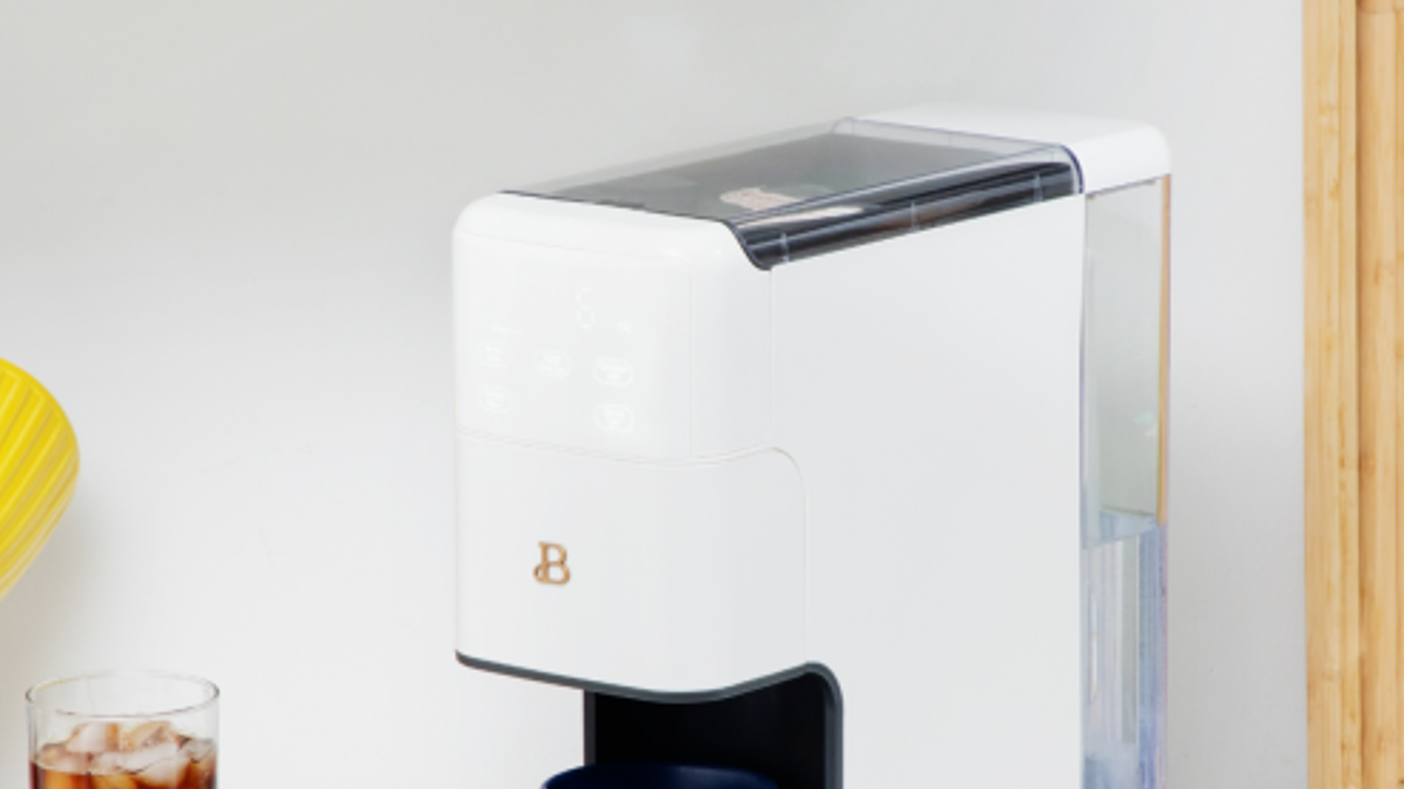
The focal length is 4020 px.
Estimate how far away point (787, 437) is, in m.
1.31
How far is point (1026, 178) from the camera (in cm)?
138.3
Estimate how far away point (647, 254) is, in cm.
127.4
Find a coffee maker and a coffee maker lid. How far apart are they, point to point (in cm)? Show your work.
Coffee maker: at (838, 593), depth ≈ 133.8 cm
Coffee maker lid: at (830, 183), depth ≈ 135.4 cm
Offset across the image ≈ 13.8 cm
Depth offset = 135.4 − 133.8 = 1.6 cm
Straight-line distance = √(offset across the image² + depth offset²) = √(13.8² + 1.6²) = 13.9 cm
